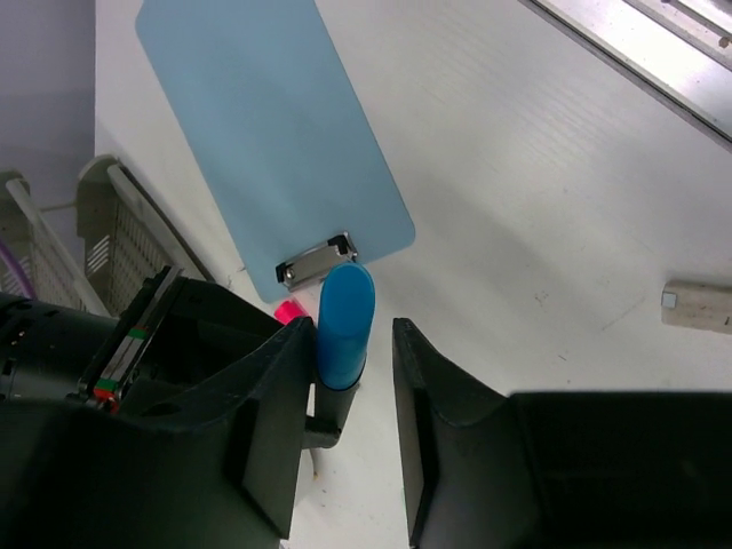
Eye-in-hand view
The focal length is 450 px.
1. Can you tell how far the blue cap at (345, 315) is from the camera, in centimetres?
Looks like 12.2 centimetres.
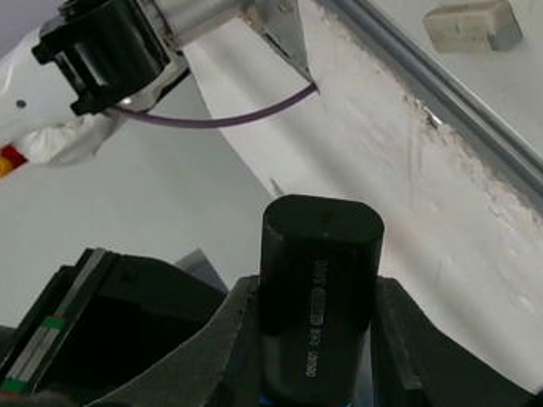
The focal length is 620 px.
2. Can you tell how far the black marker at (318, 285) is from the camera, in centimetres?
Looks like 13.2 centimetres.
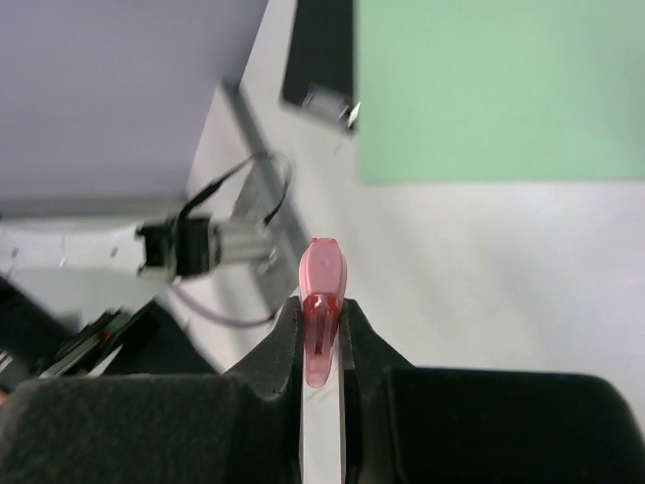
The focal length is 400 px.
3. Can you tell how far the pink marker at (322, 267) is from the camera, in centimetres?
Looks like 12.4 centimetres.
